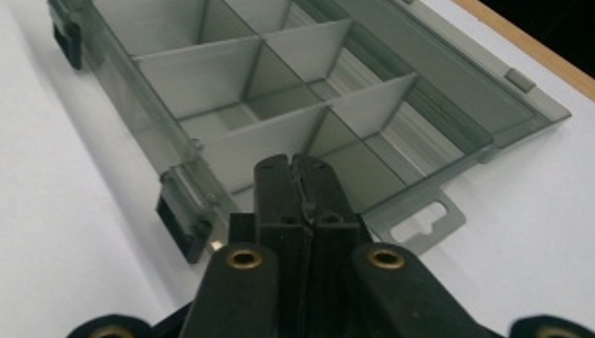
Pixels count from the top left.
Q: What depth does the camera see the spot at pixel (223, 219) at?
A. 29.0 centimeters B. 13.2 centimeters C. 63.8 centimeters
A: B
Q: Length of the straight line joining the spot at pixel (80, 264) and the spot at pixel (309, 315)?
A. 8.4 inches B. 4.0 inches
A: B
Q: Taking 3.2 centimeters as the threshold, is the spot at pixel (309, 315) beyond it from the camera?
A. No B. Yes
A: B
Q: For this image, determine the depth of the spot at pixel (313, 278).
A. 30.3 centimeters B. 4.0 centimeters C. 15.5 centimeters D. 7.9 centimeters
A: D
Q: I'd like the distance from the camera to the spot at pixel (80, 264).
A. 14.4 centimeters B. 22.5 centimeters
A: A
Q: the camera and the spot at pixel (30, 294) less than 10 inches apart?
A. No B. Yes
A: B
